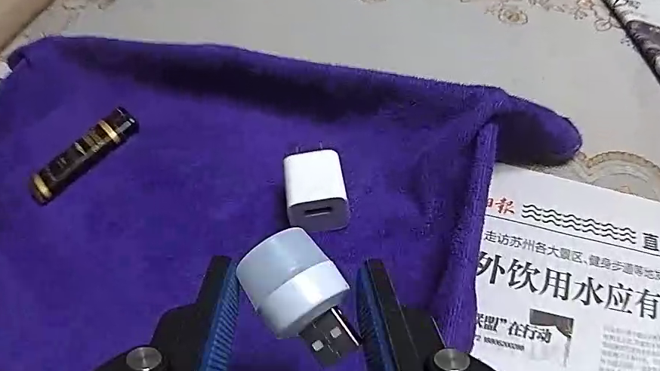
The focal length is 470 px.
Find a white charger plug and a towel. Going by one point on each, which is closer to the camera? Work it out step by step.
White charger plug: at (316, 189), depth ≈ 20.3 cm
Towel: at (175, 244), depth ≈ 22.4 cm
Compare the depths: 20.3 < 22.4
Answer: white charger plug
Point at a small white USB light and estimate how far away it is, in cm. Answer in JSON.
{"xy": [292, 289], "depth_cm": 10.5}
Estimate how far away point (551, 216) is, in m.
0.208
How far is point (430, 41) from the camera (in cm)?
30.9
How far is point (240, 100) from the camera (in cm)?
27.7
